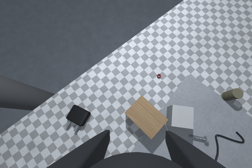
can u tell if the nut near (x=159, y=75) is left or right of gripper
Right
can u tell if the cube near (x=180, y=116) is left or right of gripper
Right
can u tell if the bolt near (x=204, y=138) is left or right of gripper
Right
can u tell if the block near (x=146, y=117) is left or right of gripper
Right
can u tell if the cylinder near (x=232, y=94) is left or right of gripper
Right
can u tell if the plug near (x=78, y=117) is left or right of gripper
Left
